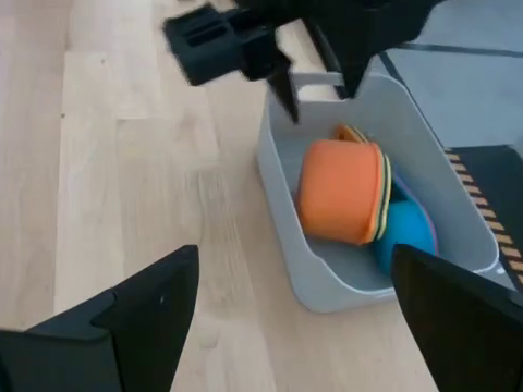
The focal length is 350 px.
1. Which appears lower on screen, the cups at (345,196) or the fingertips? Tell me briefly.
In the shot, the fingertips appear lower than the cups at (345,196).
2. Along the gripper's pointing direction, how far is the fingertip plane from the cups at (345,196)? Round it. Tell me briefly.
14 centimeters from the fingertips.
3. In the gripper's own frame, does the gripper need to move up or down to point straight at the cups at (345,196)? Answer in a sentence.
Shift down.
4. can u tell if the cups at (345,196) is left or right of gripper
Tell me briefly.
Right, judging by the image.
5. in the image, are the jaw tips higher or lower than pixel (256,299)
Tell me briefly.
The jaw tips are higher in the image.
